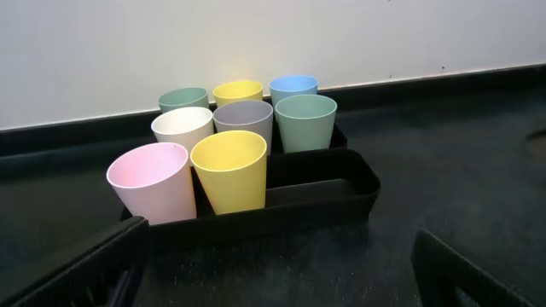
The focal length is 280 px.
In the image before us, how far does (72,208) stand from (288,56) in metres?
0.378

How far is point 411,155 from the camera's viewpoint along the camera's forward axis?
1.274ft

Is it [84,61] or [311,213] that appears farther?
[84,61]

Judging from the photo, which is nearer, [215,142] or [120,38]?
[215,142]

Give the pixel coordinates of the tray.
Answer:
[342,192]

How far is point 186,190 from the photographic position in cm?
27.2

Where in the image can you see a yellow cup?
(230, 169)

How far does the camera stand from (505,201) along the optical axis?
0.299 meters

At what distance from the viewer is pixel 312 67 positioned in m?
0.463

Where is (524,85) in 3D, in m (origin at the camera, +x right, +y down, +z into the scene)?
(0.497, -0.132, 0.529)

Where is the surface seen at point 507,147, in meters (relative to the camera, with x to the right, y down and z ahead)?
(0.340, -0.009, 0.387)

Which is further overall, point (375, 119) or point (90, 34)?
point (375, 119)

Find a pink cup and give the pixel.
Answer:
[153, 181]

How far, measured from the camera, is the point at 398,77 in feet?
1.618

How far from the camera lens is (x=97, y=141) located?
49.5cm

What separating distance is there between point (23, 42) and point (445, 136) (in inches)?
25.92

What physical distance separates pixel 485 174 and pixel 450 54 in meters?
0.254

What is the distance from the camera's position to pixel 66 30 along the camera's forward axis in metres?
0.407

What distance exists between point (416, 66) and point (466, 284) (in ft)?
1.680

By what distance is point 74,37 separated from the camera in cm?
41.4
